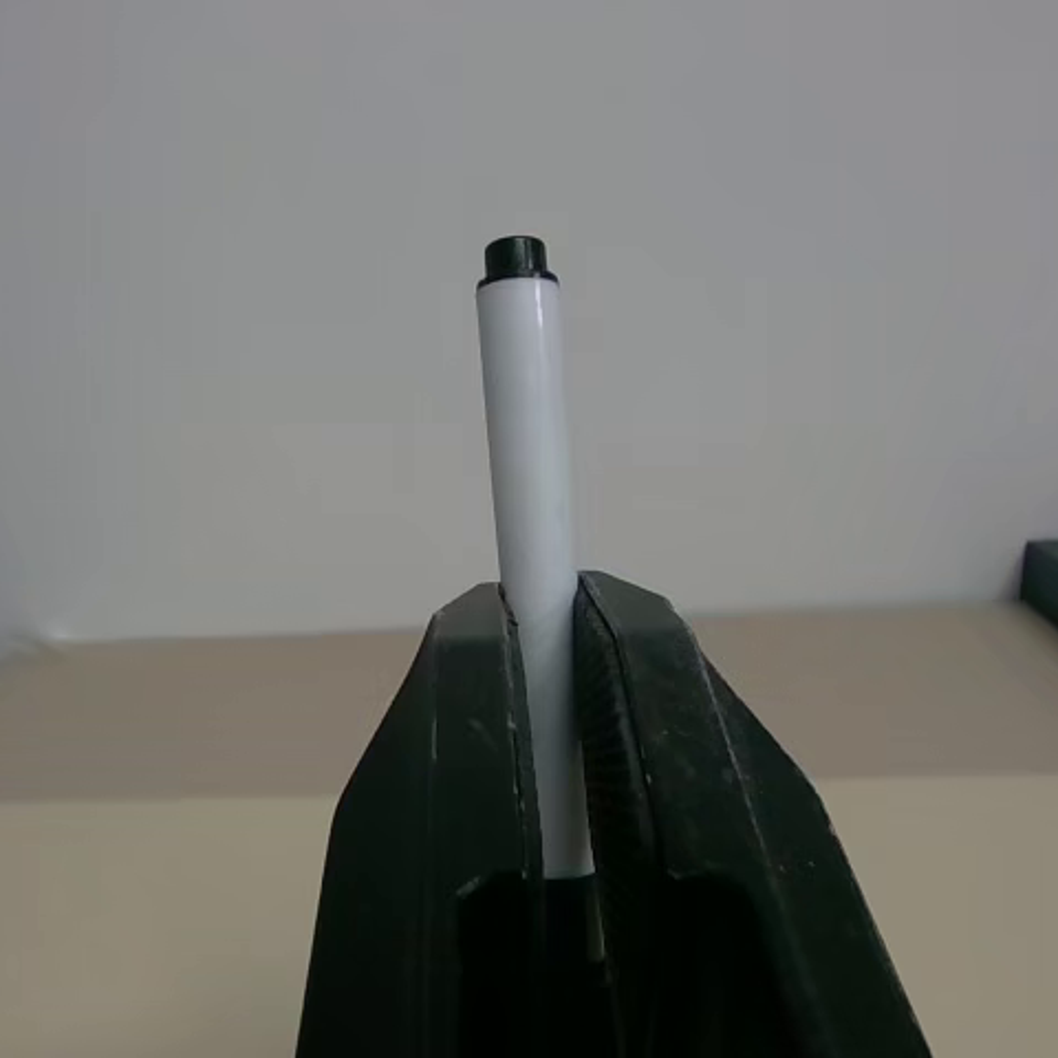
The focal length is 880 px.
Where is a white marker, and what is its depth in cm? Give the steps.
Pixel: (519, 296)
Endpoints: (514, 236), (553, 876)
Size in pixels = sqrt((553 - 514)^2 + (876 - 236)^2) = 641 px
True size ≈ 6.7 cm
Distance = focal length * true size / size in pixels = 880 * 6.7 / 641 = 9.2 cm
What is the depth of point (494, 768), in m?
0.064
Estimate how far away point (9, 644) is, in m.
0.569
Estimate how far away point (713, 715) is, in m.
0.068
